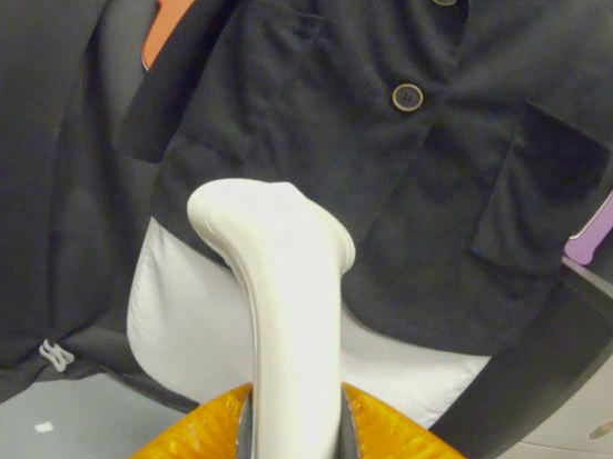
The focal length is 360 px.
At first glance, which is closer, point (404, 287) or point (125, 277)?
point (404, 287)

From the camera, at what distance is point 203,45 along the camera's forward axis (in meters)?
0.282

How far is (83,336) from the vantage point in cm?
116.6

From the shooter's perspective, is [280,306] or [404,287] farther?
[404,287]

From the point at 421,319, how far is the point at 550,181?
7.09 inches

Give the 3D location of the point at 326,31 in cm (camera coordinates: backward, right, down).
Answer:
(-25.7, 1.7, -19.1)

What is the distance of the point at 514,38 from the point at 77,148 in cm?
105.1

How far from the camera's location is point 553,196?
0.258 meters

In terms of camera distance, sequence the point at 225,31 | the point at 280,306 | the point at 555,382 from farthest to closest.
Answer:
1. the point at 225,31
2. the point at 555,382
3. the point at 280,306

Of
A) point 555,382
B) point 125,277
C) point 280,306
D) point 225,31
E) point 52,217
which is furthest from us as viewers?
point 125,277

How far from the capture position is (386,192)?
266 mm

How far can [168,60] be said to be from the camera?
28.3 cm

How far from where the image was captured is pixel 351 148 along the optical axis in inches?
10.53

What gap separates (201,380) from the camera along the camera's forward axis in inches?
13.00

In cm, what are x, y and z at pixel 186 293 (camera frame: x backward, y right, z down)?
(-31.3, -11.1, 6.7)

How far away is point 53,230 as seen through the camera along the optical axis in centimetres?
95.0

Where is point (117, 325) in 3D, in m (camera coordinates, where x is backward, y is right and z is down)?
(-1.162, -0.708, 0.403)

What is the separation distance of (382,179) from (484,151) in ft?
0.301

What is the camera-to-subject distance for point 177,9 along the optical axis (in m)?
0.714

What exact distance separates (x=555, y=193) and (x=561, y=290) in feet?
0.363

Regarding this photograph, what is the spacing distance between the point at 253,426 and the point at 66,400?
1.462 m

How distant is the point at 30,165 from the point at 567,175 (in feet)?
3.650

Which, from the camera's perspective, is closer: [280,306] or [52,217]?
[280,306]
